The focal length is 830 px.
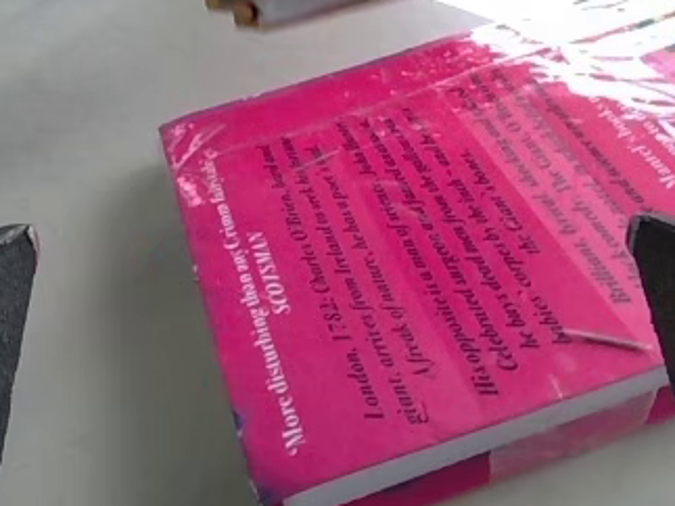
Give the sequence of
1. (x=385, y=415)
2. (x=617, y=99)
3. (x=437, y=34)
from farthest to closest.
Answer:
(x=437, y=34) → (x=617, y=99) → (x=385, y=415)

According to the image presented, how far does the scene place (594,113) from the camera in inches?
9.09

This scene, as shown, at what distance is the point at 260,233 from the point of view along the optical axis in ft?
0.72

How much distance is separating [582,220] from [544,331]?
0.03 metres

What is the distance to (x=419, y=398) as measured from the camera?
18.3 cm

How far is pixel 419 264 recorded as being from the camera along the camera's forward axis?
0.21 m

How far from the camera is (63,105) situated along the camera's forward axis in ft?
1.02

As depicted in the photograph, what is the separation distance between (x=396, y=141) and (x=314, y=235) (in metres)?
0.04

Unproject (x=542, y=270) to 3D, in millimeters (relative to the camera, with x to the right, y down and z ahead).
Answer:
(48, 4, 201)

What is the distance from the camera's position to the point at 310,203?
0.734 feet

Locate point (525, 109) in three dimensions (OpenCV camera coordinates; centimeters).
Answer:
(5.3, -4.1, 23.6)

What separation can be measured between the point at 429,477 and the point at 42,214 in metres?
0.16

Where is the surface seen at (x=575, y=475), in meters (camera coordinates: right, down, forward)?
(0.051, 0.047, 0.189)

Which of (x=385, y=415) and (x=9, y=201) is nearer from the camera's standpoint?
(x=385, y=415)

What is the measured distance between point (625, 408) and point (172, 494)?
0.341 feet

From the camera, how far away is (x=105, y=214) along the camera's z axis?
0.857 feet

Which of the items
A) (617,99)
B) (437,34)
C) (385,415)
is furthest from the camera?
(437,34)

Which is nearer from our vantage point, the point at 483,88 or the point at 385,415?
the point at 385,415

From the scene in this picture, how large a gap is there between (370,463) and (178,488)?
53mm

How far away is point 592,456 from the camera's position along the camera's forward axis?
19.0cm

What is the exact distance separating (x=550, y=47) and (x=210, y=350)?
0.451 ft

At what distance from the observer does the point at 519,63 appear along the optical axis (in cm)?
25.0

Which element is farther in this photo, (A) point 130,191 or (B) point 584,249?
(A) point 130,191
